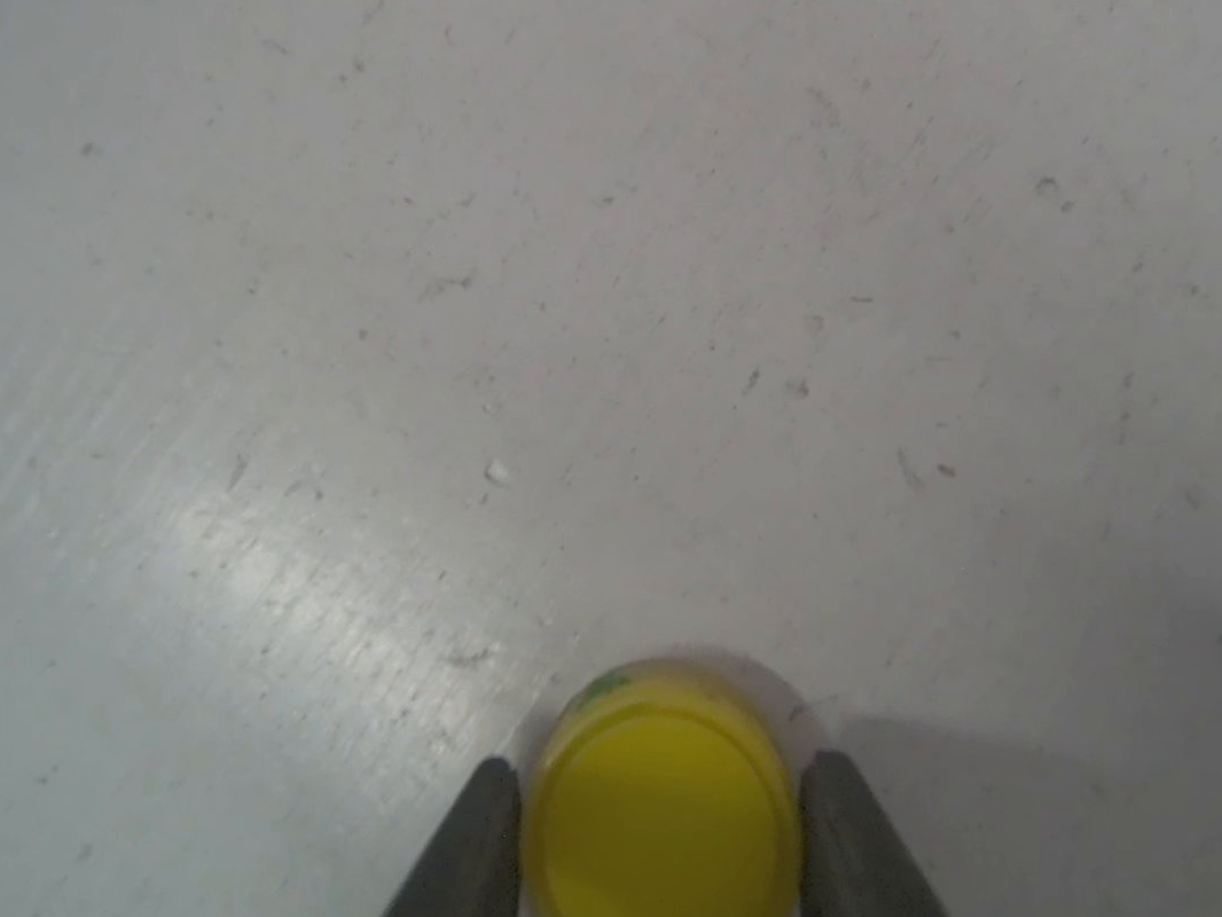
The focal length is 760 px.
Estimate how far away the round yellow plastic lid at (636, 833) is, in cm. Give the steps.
Actual size: about 3.0 cm
Opposite edges: (525, 833), (798, 833)
Size in pixels = 798 - 525 = 273 px
Distance from the camera = focal length * actual size / size in pixels = 760 * 3.0 / 273 = 8.4 cm
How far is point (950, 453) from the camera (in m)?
0.104
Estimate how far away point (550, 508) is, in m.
0.102
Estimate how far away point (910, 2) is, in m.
0.112
